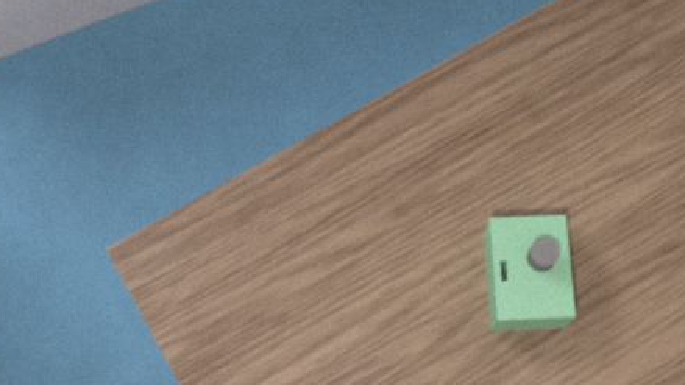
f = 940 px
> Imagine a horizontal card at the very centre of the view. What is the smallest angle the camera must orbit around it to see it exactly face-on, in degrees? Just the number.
19
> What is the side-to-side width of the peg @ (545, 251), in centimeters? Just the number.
2.4
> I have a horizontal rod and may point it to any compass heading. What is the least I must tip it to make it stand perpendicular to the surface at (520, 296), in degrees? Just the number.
90
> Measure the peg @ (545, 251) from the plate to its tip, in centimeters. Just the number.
2.0
